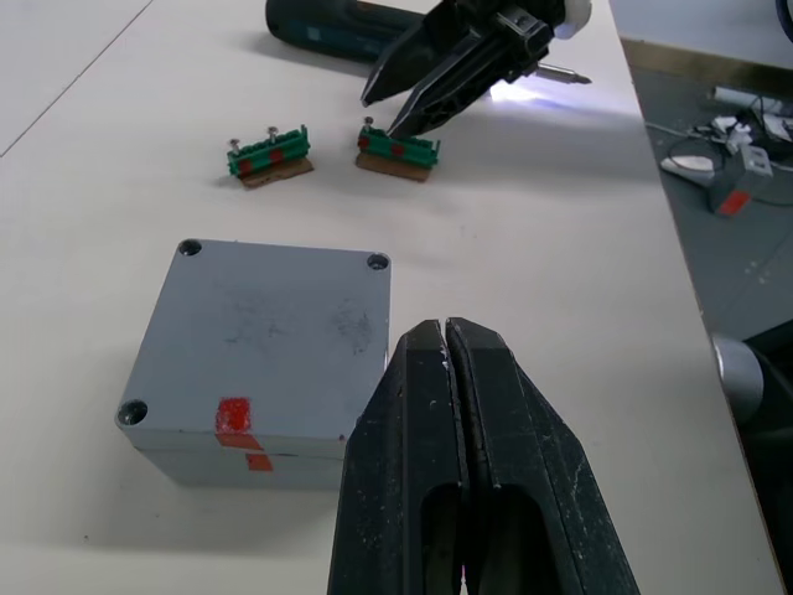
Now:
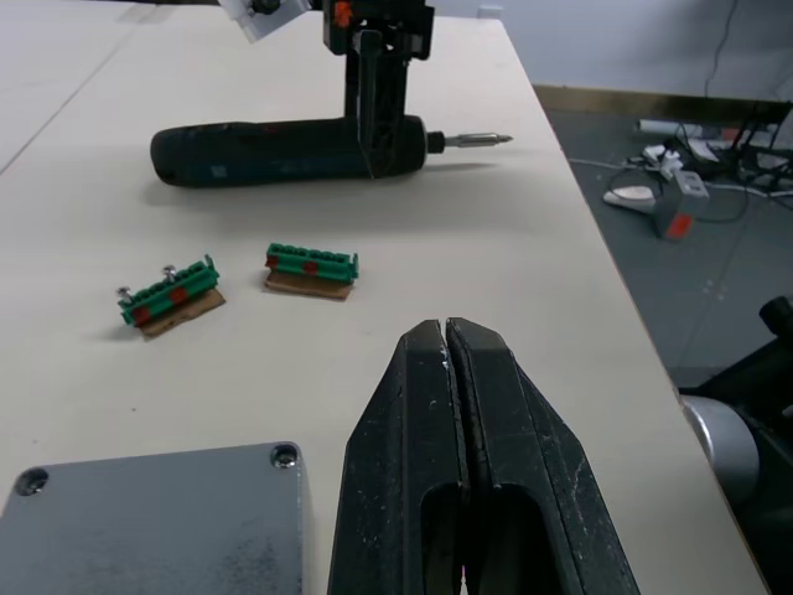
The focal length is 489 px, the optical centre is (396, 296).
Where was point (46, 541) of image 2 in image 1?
[204, 286]
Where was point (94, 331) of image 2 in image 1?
[204, 175]
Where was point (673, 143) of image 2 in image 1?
[746, 116]
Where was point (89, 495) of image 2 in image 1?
[233, 263]
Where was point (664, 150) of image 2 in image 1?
[735, 122]
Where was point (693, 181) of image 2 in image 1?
[759, 158]
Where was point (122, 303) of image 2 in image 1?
[230, 153]
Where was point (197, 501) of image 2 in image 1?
[313, 280]
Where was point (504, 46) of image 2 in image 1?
out of view
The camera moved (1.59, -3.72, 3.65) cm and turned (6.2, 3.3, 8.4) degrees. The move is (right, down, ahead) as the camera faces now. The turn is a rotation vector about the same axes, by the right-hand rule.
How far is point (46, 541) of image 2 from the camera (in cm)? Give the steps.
Same point in image 1: (204, 286)
Lens distortion: small
Corrected for the turn = (204, 286) rotated by (-6.2, -3.3, -8.4) degrees = (174, 371)
Shift in y = 371 - 541 = -170 px
Pixels from centre = 371 - 296 = 75 px
Depth = (focal length · move down - pixels from centre · move ahead) / shift = (489 · (-3.72) - 75 · 3.65) / (-170) = (-1819.08 - 273.75) / (-170) = -2092.83 / (-170) = 12.3 cm
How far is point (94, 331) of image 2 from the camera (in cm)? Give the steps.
Same point in image 1: (204, 175)
Lens distortion: small
Corrected for the turn = (204, 175) rotated by (-6.2, -3.3, -8.4) degrees = (162, 259)
Shift in y = 259 - 331 = -72 px
Pixels from centre = 259 - 296 = -37 px
Depth = (focal length · move down - pixels from centre · move ahead) / shift = (489 · (-3.72) - (-37) · 3.65) / (-72) = (-1819.08 - (-135.05)) / (-72) = -1684.03 / (-72) = 23.4 cm
